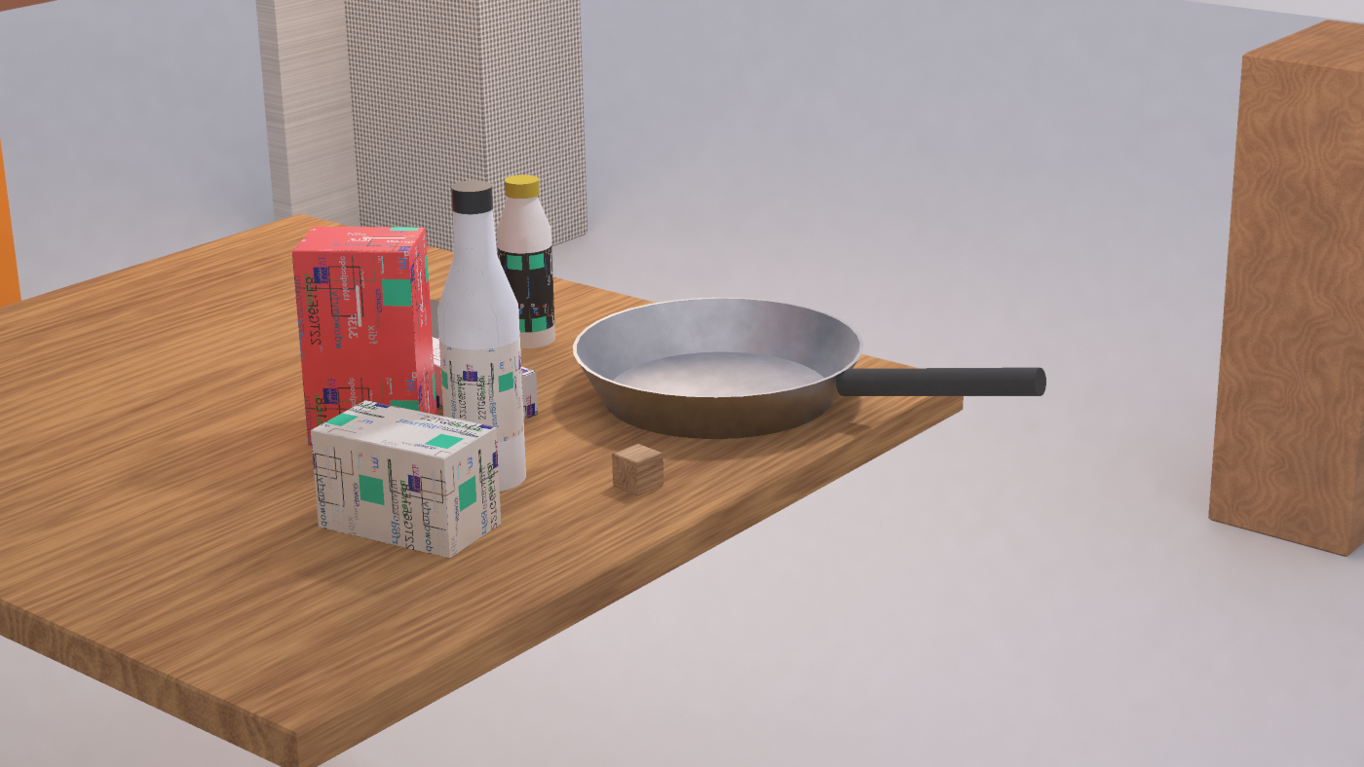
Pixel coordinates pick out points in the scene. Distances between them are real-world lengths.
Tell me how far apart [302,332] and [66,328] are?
1.337 ft

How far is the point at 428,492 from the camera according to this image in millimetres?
1568

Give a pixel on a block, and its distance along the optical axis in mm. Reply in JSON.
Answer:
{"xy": [637, 469], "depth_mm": 1667}

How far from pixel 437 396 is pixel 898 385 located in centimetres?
38.1

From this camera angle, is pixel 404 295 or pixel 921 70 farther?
pixel 921 70

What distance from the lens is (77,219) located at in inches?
177.10

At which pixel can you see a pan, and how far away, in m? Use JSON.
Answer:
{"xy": [751, 363], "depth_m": 1.922}

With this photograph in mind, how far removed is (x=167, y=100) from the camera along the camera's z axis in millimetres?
5423

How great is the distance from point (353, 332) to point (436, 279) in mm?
430

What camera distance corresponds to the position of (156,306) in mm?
2104

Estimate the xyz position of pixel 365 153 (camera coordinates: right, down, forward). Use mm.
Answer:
(-603, -439, 4273)

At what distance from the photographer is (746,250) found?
4.232 m

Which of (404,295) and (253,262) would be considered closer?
(404,295)

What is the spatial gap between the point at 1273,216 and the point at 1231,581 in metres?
0.472

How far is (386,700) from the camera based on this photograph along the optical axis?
1.409 metres

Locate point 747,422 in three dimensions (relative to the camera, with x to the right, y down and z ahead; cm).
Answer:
(5.2, 3.1, 176.5)

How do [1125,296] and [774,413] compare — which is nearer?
[774,413]

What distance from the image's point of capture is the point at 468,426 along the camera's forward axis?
5.261 feet

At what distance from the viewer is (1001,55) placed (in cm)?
572.0
